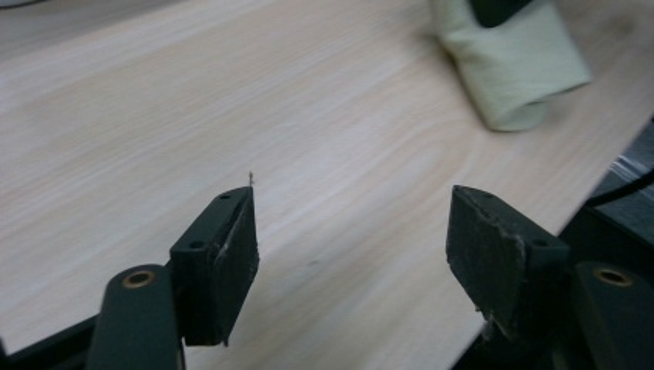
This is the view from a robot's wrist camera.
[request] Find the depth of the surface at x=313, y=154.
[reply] 14.9 cm
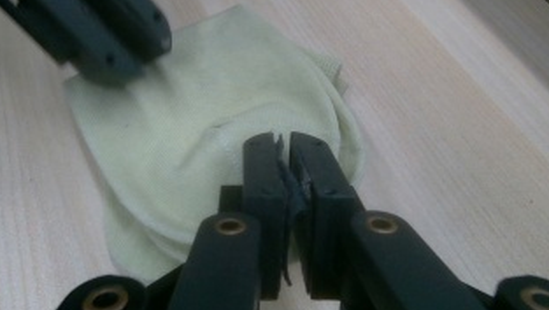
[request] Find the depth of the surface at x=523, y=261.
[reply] 12.7 cm
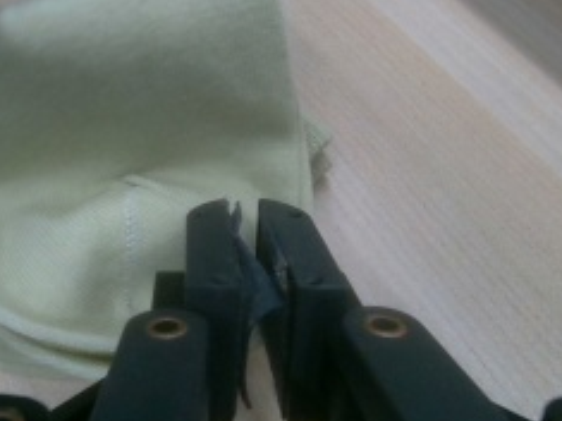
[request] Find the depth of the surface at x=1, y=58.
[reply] 8.7 cm
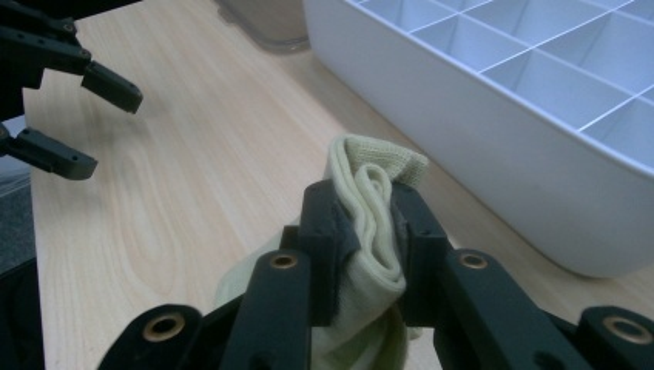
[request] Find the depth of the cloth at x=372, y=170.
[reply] 10.4 cm
